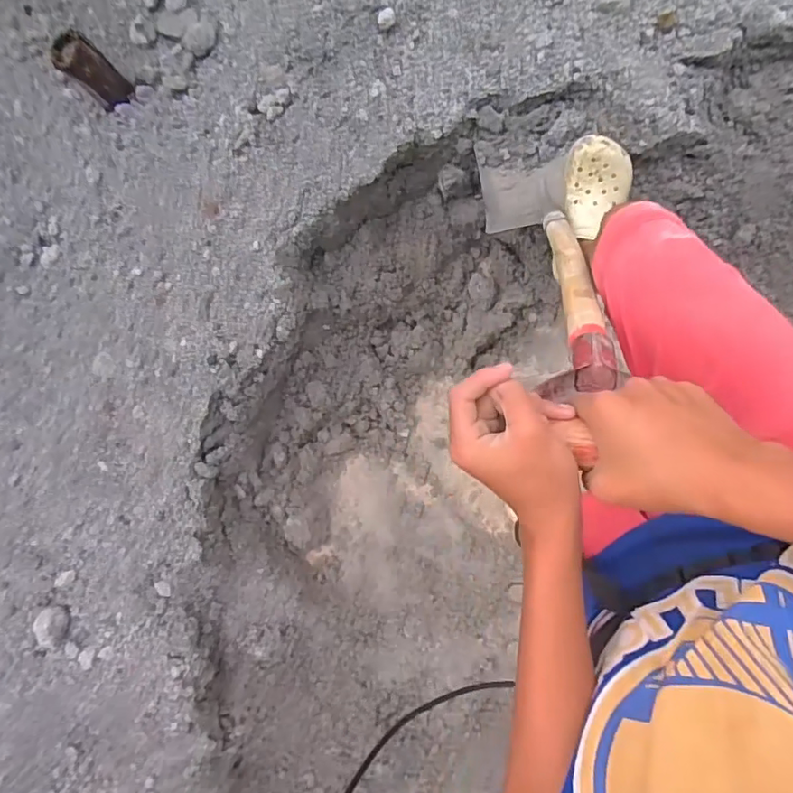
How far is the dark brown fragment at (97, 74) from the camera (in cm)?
138.3
